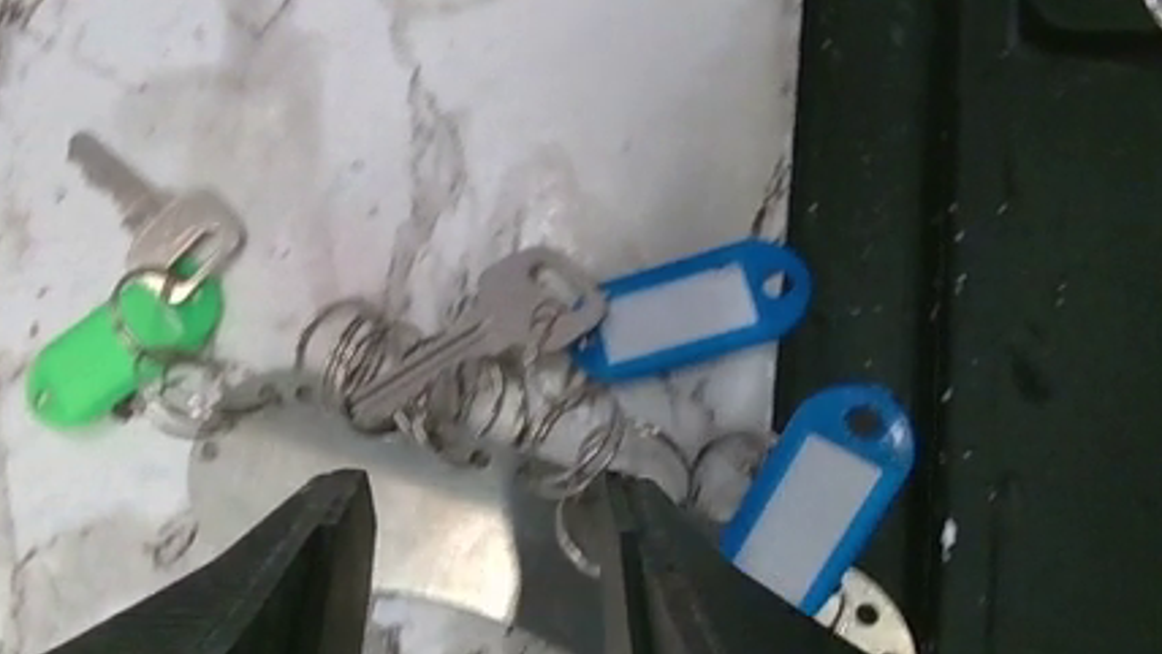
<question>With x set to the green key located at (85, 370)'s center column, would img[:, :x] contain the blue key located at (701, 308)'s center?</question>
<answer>no</answer>
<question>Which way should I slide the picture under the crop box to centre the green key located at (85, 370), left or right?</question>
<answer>right</answer>
